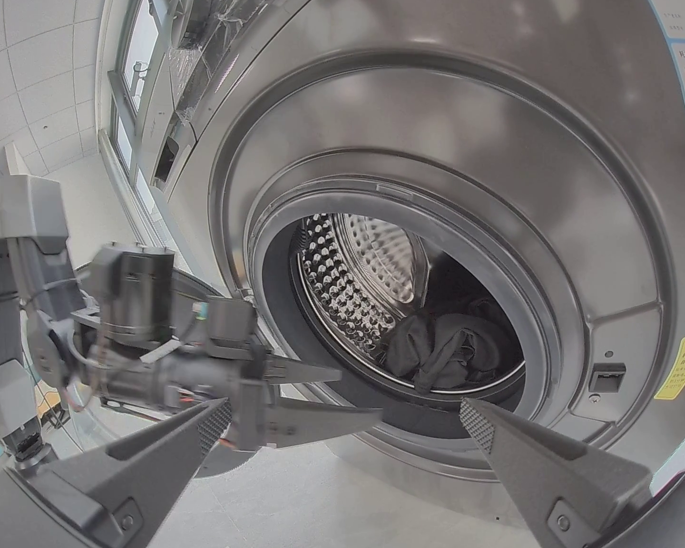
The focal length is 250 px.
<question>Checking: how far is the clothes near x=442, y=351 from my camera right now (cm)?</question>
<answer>30.8</answer>
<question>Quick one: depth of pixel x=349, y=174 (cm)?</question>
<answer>14.2</answer>
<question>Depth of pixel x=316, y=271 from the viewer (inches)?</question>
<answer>14.7</answer>
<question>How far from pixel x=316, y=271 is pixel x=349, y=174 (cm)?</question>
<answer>24.3</answer>
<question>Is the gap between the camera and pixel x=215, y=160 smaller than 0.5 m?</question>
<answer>Yes.</answer>
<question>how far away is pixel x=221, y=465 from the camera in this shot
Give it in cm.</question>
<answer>36.2</answer>
